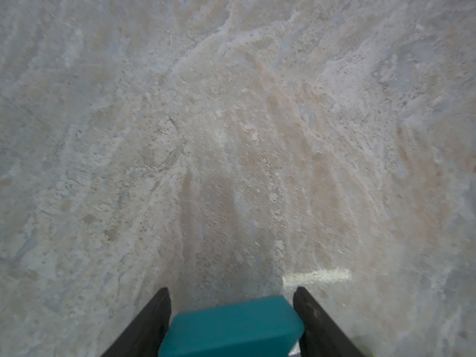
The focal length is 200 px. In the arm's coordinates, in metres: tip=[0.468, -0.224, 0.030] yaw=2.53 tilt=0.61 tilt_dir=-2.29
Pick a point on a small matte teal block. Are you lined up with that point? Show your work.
Small matte teal block: at (233, 324)
Where the gripper would land, going straight down: (231, 284)
Gap right in the image ~ -0.001 m
Gap up in the image ~ -0.008 m
Image right, in the arm's axes = (cos(yaw), sin(yaw)) = (cos(2.53), sin(2.53)) = (-0.819, 0.574)
Image up, in the arm's axes = (-sin(yaw), cos(yaw)) = (-0.574, -0.819)
Move = gap right * image right + gap up * image up = -0.001 * (-0.819, 0.574) + (-0.008) * (-0.574, -0.819) = (0.005, 0.006) m
New position = tip + move = (0.468, -0.224) + (0.005, 0.006) = (0.473, -0.218) m
Length of the move = sqrt(0.005**2 + 0.006**2) = 0.008 m
Lined up (within 0.02 m)? 0.008 < 0.02, so yes
